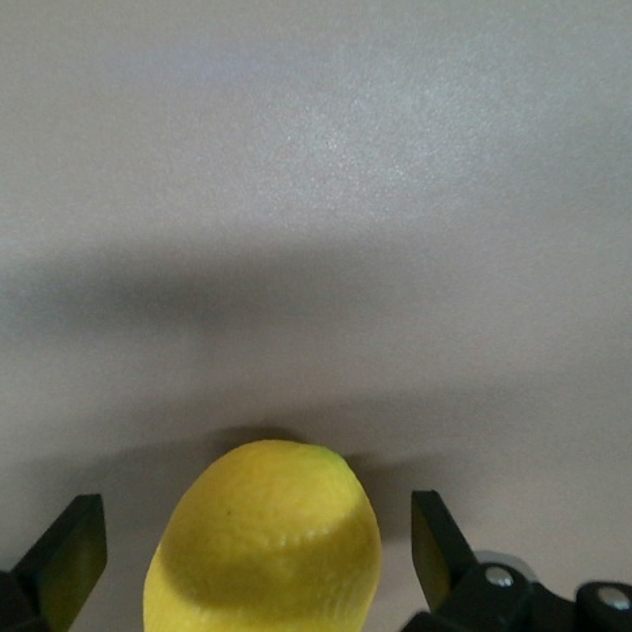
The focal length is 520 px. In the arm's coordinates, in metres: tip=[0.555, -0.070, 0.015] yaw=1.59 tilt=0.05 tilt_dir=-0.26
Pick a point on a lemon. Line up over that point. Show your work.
Lemon: pixel (270, 543)
Going straight down, the gripper lands at: (259, 500)
Offset right in the picture: about 0.005 m
Offset up in the picture: about 0.004 m
Picture right, in the arm's axes = (cos(yaw), sin(yaw)) = (cos(1.59), sin(1.59)) = (-0.019, 1.000)
Picture up, in the arm's axes = (-sin(yaw), cos(yaw)) = (-1.000, -0.019)
Move = offset right * picture right + offset up * picture up = 0.005 * (-0.019, 1.000) + 0.004 * (-1.000, -0.019) = (-0.004, 0.005) m
Goal = tip + move = (0.555, -0.070) + (-0.004, 0.005) = (0.551, -0.065) m
Length of the move = sqrt((-0.004)^2 + 0.005^2) = 0.006 m
Lined up already (within 0.02 m)? 0.006 < 0.02, so yes
